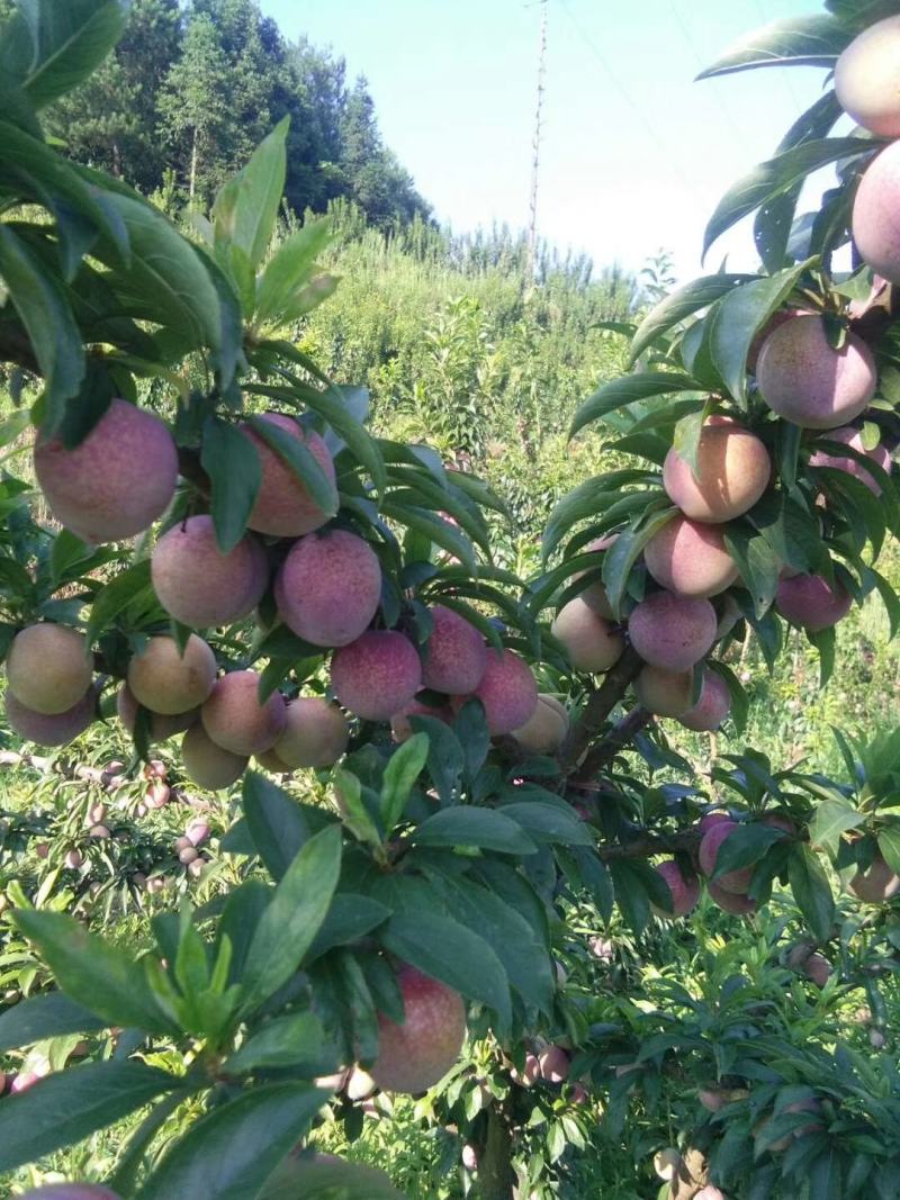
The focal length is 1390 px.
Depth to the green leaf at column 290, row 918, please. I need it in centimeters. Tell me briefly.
The distance from the camera to the green leaf at column 290, row 918 is 46.6 cm.
